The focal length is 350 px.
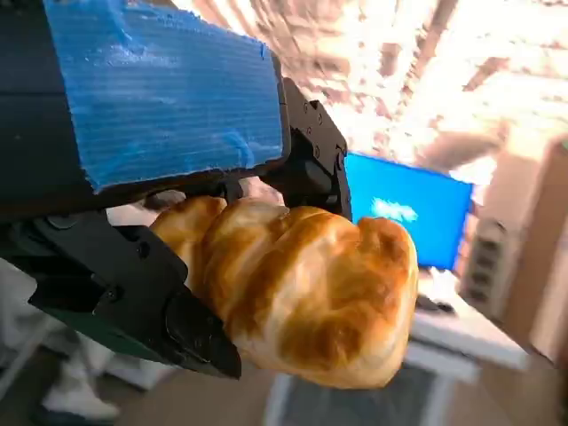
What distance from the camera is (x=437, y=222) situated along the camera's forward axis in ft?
3.876

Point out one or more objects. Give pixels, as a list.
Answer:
- blue screen [404, 209]

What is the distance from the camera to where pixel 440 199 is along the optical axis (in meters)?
1.182

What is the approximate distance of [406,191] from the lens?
1.172m
